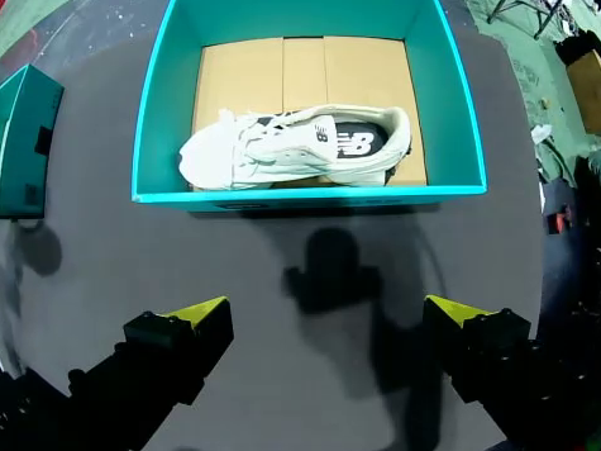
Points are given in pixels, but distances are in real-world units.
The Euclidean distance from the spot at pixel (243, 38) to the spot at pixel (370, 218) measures 36.0cm.
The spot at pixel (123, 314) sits 37.5cm from the camera.
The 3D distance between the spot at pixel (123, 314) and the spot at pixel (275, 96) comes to 44.2cm.
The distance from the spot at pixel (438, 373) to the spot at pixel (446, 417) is 12.3cm.
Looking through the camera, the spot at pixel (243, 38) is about 36.3cm away.
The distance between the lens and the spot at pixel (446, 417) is 35.7cm.
